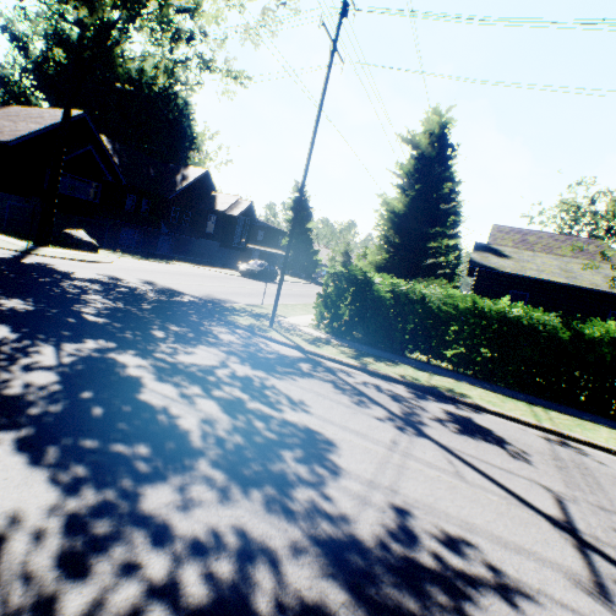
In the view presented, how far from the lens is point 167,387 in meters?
5.96

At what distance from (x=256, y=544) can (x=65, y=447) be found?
2.14 metres

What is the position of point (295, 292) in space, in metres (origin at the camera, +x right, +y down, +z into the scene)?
(-1.08, -1.30, 30.47)

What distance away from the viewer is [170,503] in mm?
3450

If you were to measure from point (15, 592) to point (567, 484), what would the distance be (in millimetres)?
6934

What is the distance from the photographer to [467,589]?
11.3 ft

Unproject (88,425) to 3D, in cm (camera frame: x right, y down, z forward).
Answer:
(-250, 133, 431)

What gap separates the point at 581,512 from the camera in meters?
5.47

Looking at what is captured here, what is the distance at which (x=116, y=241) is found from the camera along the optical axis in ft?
118

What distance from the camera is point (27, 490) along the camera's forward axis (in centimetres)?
312

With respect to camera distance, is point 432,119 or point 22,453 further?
point 432,119

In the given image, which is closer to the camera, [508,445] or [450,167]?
[508,445]

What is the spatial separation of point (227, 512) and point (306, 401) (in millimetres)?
3484

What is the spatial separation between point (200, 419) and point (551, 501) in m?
4.76

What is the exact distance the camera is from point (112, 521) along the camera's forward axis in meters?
3.07

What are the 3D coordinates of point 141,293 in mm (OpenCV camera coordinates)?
(-5975, -542, 13506)

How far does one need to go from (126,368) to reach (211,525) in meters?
3.81

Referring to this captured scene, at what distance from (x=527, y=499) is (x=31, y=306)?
32.5 ft

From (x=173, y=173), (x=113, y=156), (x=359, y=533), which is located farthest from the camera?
(x=173, y=173)

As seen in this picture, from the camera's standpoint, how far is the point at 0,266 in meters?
12.2

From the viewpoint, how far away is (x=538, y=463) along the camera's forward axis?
6.86 metres

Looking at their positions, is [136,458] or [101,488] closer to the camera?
[101,488]

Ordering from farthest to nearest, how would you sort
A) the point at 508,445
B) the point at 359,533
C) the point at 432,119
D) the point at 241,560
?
the point at 432,119, the point at 508,445, the point at 359,533, the point at 241,560
